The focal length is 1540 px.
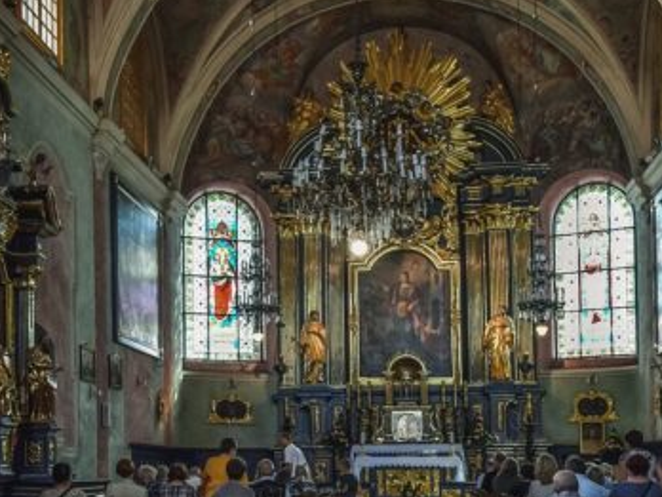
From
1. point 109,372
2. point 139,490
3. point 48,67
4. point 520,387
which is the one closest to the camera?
point 139,490

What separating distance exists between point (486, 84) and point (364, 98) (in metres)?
10.1

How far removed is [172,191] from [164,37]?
2.89 meters

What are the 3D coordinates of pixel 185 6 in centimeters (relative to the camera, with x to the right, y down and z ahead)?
(-255, -423, 2712)

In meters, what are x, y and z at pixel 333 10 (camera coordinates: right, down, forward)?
(0.06, -4.63, 30.00)

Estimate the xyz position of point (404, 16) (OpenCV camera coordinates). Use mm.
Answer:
(1462, -4629, 30714)

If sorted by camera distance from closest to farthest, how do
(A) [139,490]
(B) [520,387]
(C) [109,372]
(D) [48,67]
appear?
(A) [139,490]
(D) [48,67]
(C) [109,372]
(B) [520,387]

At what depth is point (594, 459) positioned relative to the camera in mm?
28381

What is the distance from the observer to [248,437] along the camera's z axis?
29.9 meters

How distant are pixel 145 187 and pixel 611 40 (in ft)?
28.4

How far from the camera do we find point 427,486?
28.4 metres

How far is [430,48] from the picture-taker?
30.7 meters

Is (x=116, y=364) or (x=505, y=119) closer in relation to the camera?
(x=116, y=364)

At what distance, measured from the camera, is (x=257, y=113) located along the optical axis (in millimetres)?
30729

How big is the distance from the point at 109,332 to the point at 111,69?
399cm

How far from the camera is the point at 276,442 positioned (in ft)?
97.7

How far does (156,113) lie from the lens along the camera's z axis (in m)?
28.2

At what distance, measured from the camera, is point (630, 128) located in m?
28.0

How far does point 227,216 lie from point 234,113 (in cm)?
207

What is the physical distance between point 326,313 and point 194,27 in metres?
6.35

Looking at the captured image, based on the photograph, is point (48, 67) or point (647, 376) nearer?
point (48, 67)

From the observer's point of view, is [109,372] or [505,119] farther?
[505,119]

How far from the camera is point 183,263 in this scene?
99.5 ft
